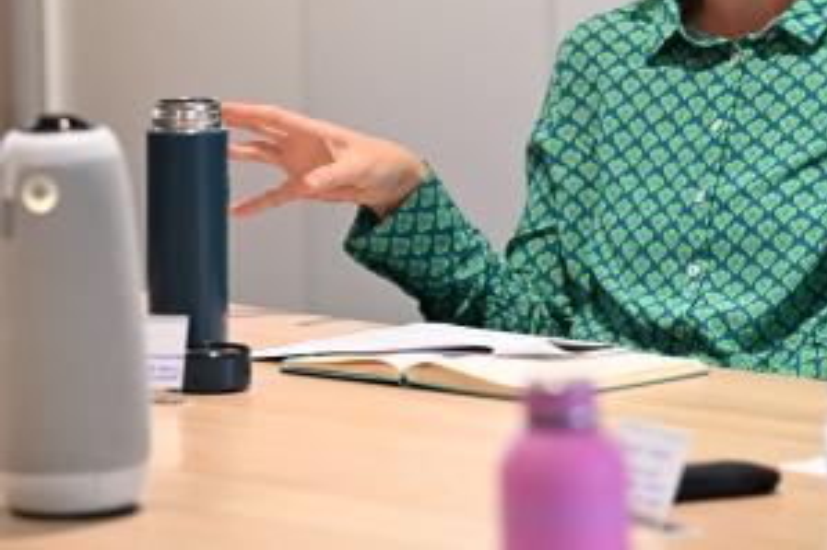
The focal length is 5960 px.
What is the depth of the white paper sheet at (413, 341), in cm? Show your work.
Endpoints: (256, 350), (617, 348)
Real span: about 29.0 cm
Apparent span = sqrt((617 - 256)^2 + (350 - 348)^2) = 361 px
Depth = focal length * real span / apparent span = 5960 * 29.0 / 361 = 478.8 cm
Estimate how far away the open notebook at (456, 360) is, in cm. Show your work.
Endpoints: (258, 352), (708, 369)
Real span: about 35.4 cm
Apparent span = sqrt((708 - 258)^2 + (369 - 352)^2) = 450 px
Depth = focal length * real span / apparent span = 5960 * 35.4 / 450 = 468.9 cm
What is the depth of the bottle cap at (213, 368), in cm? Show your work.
Endpoints: (184, 368), (252, 368)
Real span: about 5.2 cm
Apparent span = 252 - 184 = 68 px
Depth = focal length * real span / apparent span = 5960 * 5.2 / 68 = 455.8 cm
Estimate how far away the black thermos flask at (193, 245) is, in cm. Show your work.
Endpoints: (176, 98), (206, 393)
Real span: about 23.0 cm
Apparent span = sqrt((206 - 176)^2 + (393 - 98)^2) = 297 px
Depth = focal length * real span / apparent span = 5960 * 23.0 / 297 = 461.5 cm
